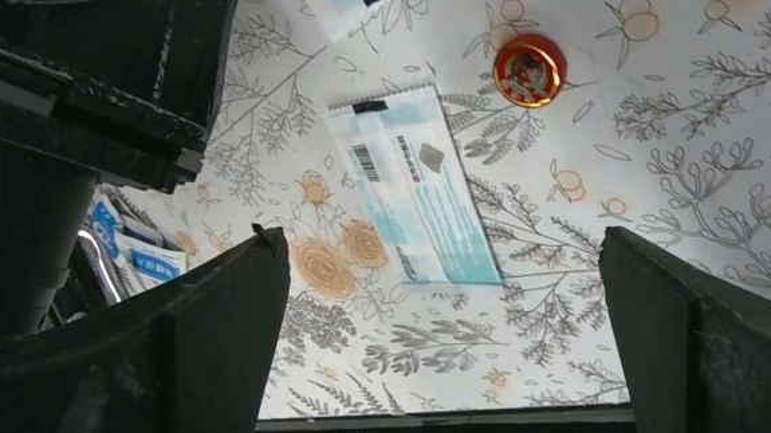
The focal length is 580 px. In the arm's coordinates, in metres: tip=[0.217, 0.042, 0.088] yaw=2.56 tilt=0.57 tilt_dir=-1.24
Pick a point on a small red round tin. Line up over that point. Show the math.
Small red round tin: pixel (530, 70)
Spot straight below the gripper: (552, 111)
Gap right in the picture ~ -0.007 m
Gap up in the picture ~ 0.017 m
Picture right, in the arm's axes = (cos(yaw), sin(yaw)) = (cos(2.56), sin(2.56)) = (-0.836, 0.549)
Picture up, in the arm's axes = (-sin(yaw), cos(yaw)) = (-0.549, -0.836)
Move = gap right * picture right + gap up * picture up = -0.007 * (-0.836, 0.549) + 0.017 * (-0.549, -0.836) = (-0.003, -0.018) m
New position = tip + move = (0.217, 0.042) + (-0.003, -0.018) = (0.214, 0.024) m
Distance to move = sqrt((-0.003)**2 + (-0.018)**2) = 0.018 m
Lined up before moving (within 0.02 m)? 0.018 < 0.02, so yes
